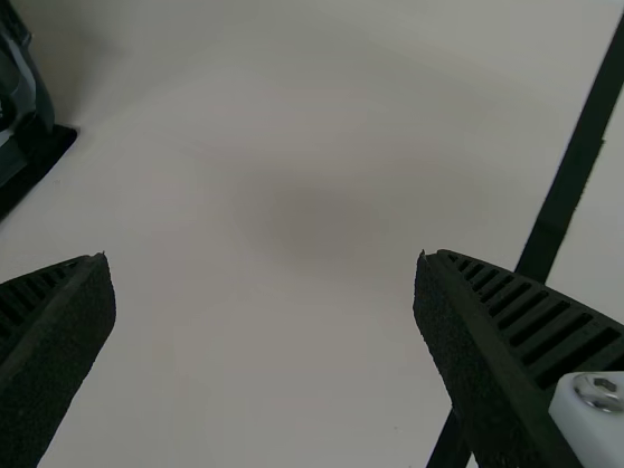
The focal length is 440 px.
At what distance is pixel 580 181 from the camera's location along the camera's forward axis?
283mm

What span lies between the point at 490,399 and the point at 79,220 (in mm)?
295

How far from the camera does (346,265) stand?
27.4cm

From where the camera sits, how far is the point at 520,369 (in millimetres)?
73

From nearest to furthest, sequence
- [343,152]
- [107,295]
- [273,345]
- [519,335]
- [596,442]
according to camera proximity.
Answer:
[596,442] < [519,335] < [107,295] < [273,345] < [343,152]

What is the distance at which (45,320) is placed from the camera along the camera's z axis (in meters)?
0.084

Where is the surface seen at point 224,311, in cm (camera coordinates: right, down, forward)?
(-5.4, 4.8, 27.0)

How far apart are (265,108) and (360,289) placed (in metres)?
0.147

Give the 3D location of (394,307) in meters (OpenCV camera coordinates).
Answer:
(0.049, 0.044, 0.264)

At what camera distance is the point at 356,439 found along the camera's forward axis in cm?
24.2

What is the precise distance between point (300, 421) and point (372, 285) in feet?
0.293

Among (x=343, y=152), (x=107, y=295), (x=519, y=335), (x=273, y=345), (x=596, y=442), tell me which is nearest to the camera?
(x=596, y=442)

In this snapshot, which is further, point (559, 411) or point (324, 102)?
point (324, 102)

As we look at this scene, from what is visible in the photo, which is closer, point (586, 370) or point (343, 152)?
point (586, 370)

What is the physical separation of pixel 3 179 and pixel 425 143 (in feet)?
0.987

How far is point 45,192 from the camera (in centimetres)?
30.6

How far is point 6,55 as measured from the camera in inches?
11.13

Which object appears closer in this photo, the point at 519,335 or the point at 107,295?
the point at 519,335

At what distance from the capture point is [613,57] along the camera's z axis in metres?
0.310

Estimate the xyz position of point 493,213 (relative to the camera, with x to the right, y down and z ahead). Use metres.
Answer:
(0.114, -0.013, 0.279)

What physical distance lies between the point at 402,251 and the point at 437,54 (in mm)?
153

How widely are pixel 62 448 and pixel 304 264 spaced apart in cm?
17.9

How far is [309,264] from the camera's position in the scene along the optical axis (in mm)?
276
